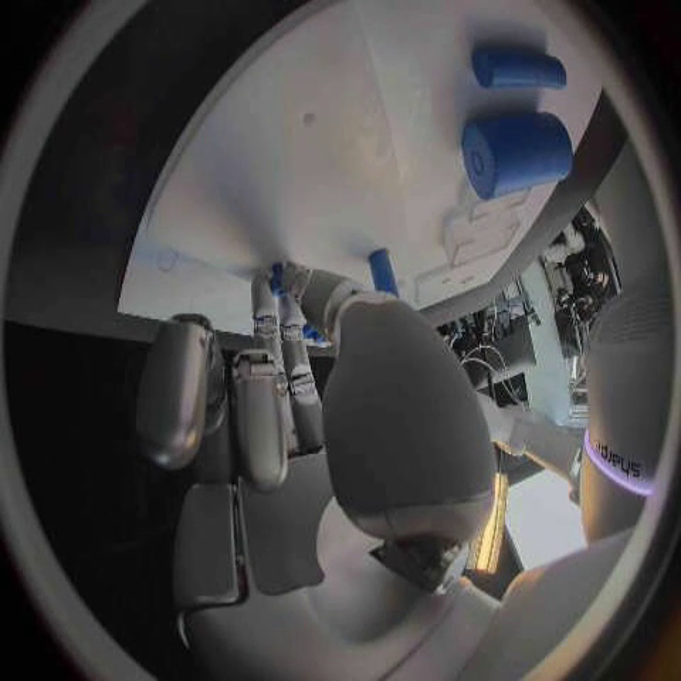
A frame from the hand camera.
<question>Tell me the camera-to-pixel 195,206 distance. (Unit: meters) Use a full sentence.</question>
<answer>Pixel 195,206 appears at a camera distance of 0.070 meters.</answer>
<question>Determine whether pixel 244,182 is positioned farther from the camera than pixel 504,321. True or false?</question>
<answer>False.</answer>
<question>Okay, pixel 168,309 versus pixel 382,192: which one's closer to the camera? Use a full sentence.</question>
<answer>Out of pixel 168,309 and pixel 382,192, closest to the camera is pixel 382,192.</answer>
